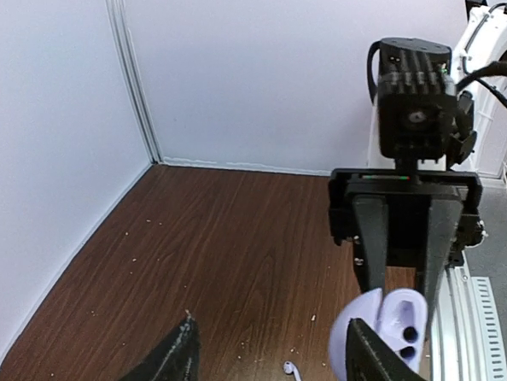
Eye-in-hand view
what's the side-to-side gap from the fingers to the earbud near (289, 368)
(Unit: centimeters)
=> Estimate: 2.4 cm to the right.
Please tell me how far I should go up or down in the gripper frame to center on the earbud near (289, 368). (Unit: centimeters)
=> Go 27.4 cm down.
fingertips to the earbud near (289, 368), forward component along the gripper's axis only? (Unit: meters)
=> It's 0.137 m.
